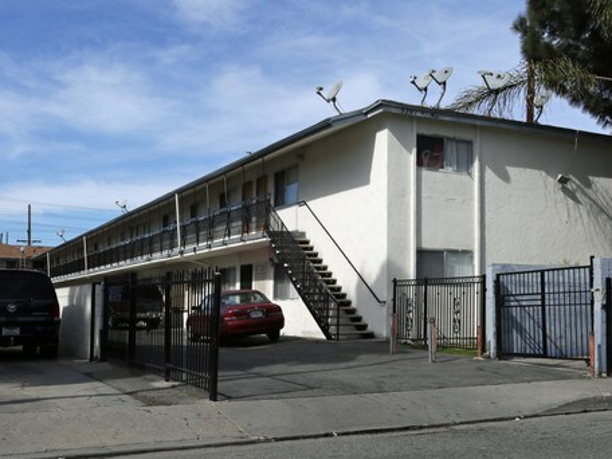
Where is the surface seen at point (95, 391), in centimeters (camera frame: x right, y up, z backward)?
(-303, -233, -1088)

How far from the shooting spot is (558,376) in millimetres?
12720

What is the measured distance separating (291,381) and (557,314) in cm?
685

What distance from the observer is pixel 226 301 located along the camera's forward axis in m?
20.0

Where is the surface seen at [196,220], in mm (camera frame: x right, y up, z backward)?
(-4218, 329, -29276)

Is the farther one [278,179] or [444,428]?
[278,179]

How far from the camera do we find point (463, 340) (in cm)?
1888

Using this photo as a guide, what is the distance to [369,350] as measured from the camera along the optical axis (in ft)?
55.5

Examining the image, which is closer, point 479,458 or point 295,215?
point 479,458

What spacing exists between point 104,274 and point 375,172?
2691 centimetres

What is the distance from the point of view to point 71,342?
1843 centimetres

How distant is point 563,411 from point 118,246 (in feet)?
107

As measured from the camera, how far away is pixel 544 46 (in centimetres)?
2245

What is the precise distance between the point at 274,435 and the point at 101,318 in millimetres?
8299

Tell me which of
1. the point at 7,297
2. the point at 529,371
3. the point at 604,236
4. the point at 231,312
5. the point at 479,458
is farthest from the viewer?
the point at 604,236

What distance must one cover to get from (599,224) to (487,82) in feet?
21.7

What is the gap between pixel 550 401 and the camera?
408 inches

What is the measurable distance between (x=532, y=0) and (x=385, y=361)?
1391 cm

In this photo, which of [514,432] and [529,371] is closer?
[514,432]

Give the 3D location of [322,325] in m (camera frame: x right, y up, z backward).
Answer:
(0.45, -2.56, -20.01)

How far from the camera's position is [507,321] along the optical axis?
15663 mm

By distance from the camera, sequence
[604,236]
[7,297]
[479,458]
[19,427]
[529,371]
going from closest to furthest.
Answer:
[479,458] < [19,427] < [529,371] < [7,297] < [604,236]

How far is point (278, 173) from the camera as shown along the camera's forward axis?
1036 inches
